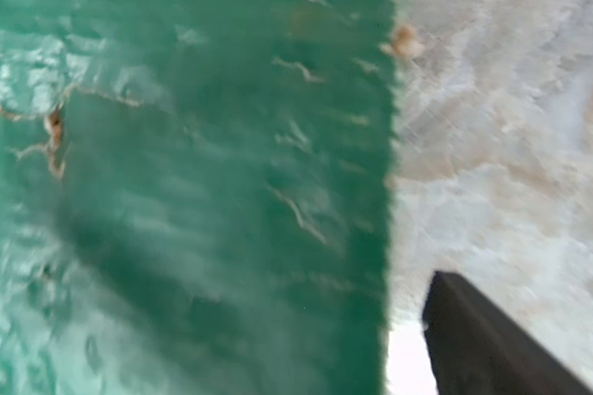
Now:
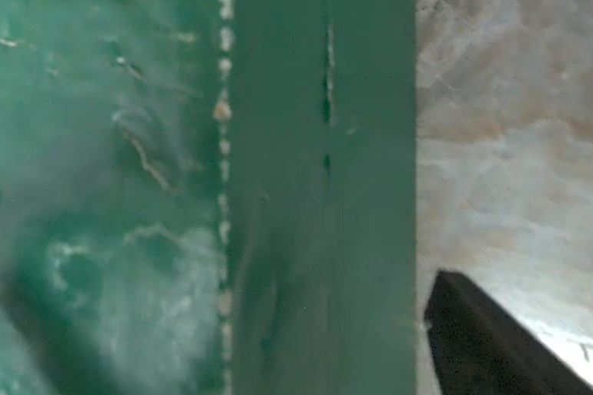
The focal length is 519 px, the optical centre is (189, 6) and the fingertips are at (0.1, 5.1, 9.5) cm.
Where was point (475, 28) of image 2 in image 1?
[438, 86]
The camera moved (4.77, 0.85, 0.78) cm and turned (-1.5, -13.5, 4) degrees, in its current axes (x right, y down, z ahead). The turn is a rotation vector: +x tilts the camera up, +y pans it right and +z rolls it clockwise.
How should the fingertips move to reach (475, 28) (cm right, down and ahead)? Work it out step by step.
Match in image 1: (438, 86)
Lens distortion: small
Corrected for the turn = (438, 86) rotated by (1.5, 13.5, -4) degrees = (616, 59)
Parallax in x = 616 - 475 = 141 px
Pixels from centre = 616 - 189 = 427 px
Depth = (focal length * move right - pixels from centre * move ahead) / parallax = (519 * 4.77 - 427 * 0.78) / 141 = (2475.63 - 333.06) / 141 = 2142.57 / 141 = 15.2 cm
Right of the camera = (x - centre x) * depth / focal length = (475 - 189) * 15.2 / 519 = 8.4 cm
Down from the camera = (y - centre y) * depth / focal length = (28 - 6) * 15.2 / 519 = 0.6 cm
From the fingertips = (right, down, depth) - fingertips = (8.4, 0.6, 15.2) - (0.1, 5.1, 9.5) = (8.3, -4.5, 5.7) cm
Is that point where the fingertips would close? no
